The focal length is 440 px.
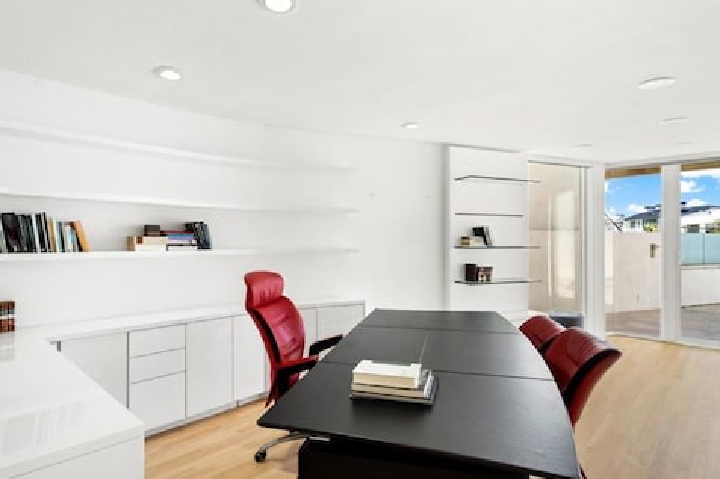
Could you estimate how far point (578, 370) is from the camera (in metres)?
1.94

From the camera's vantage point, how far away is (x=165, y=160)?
11.9ft

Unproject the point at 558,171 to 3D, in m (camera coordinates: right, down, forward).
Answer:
(2.80, -0.96, 6.24)

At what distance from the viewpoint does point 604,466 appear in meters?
2.79

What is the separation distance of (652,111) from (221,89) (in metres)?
3.57

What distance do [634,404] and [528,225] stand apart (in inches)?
100

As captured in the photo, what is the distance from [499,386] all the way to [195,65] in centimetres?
253

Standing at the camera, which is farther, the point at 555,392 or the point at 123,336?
the point at 123,336

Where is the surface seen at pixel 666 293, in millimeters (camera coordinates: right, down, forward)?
(4206, 752, 6093)

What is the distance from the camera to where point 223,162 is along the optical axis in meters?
3.86

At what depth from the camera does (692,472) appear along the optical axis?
8.91 feet

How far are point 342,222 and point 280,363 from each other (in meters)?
2.27

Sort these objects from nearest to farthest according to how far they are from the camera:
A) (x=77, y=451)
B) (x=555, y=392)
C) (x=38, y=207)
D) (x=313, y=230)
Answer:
(x=77, y=451) → (x=555, y=392) → (x=38, y=207) → (x=313, y=230)

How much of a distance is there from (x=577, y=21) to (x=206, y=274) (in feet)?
10.7

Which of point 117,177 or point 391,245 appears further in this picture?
point 391,245

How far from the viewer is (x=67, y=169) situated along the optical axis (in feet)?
10.3

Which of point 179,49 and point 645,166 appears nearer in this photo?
point 179,49

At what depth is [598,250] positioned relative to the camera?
636cm

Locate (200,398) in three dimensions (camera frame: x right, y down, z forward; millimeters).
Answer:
(-1231, 1222, 3316)

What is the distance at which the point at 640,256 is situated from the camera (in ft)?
20.9

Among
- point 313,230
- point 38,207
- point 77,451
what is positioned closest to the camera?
point 77,451

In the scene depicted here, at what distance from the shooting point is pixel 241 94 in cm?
330

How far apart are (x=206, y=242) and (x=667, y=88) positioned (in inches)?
146
